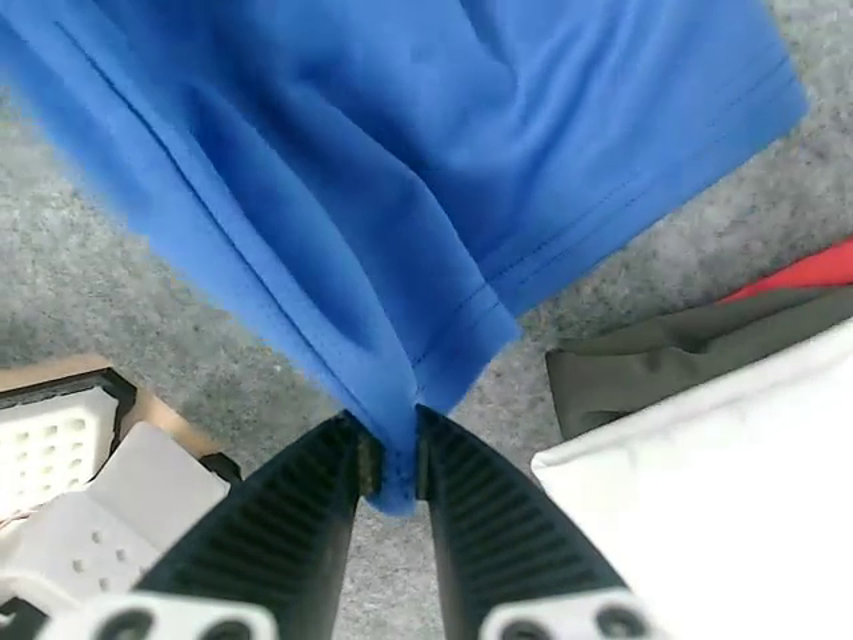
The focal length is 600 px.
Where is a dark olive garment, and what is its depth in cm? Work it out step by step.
Pixel: (640, 367)
Edge pixels: (553, 395), (819, 285)
Span in pixels = √((819 - 553)² + (395 - 285)²) = 288 px
Real span ≈ 10.4 cm
Distance = focal length × real span / span in pixels = 600 × 10.4 / 288 = 21.7 cm
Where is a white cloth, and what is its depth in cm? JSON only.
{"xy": [720, 534], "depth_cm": 20.9}
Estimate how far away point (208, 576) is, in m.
0.081
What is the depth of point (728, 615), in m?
0.221
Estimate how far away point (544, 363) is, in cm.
24.2
